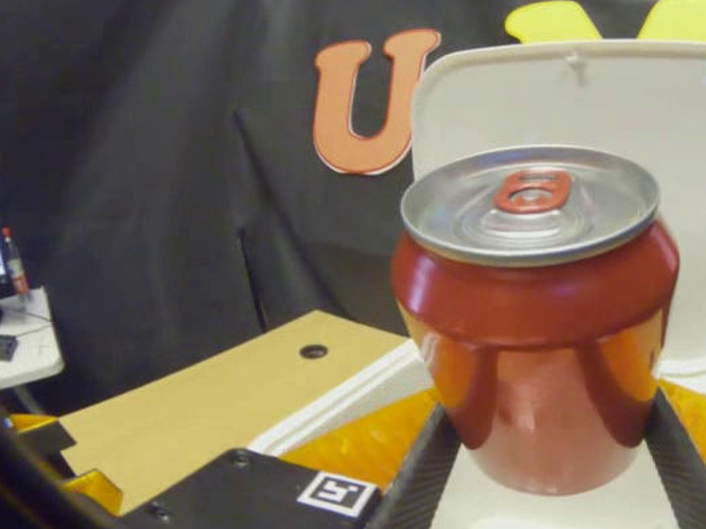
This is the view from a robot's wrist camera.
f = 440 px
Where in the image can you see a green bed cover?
I can't see the green bed cover here.
